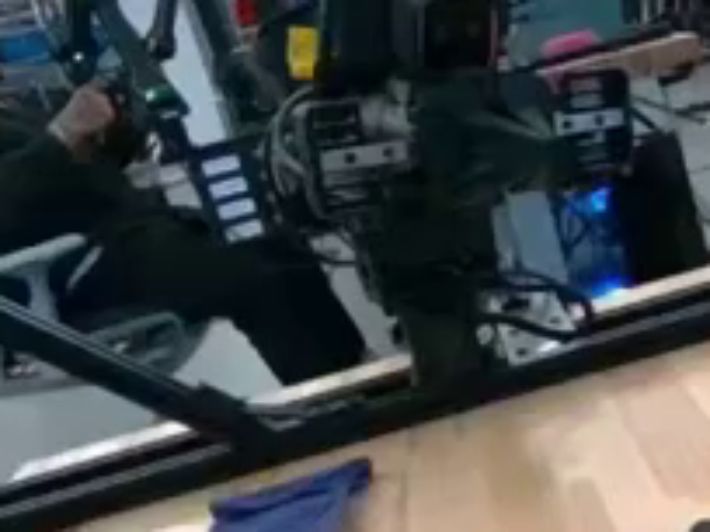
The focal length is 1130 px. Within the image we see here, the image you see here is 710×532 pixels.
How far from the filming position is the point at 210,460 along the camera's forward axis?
75.2 cm

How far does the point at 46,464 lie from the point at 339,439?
21.2 cm

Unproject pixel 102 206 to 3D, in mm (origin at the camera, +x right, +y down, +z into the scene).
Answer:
(-507, -116, 2619)

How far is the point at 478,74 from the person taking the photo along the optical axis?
1.912 ft

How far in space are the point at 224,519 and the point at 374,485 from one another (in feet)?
0.293

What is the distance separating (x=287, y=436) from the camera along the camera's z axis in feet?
2.442

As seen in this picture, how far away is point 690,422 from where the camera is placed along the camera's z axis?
57.4 cm

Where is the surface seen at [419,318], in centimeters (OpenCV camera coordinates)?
(4.2, 3.3, 72.0)

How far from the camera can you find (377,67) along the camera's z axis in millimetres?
609

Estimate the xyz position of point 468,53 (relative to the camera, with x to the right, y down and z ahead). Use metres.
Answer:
(0.059, -0.107, 0.589)

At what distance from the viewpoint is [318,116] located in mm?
600

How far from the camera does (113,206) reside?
2.613m

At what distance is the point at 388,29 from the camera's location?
60.9cm

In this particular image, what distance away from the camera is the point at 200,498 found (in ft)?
2.347
